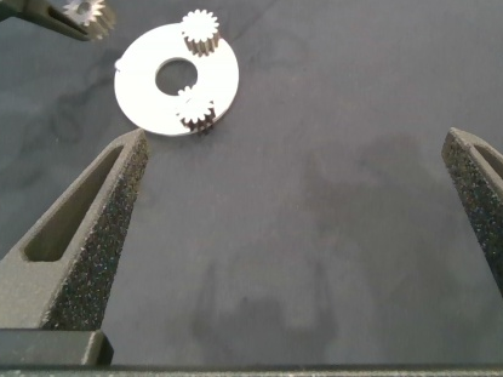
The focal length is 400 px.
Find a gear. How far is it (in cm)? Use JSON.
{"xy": [200, 21], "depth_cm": 42.6}
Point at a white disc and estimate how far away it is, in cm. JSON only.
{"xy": [149, 106], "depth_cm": 42.9}
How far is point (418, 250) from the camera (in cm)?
38.1
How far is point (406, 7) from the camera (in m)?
0.468
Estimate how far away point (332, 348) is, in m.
0.356
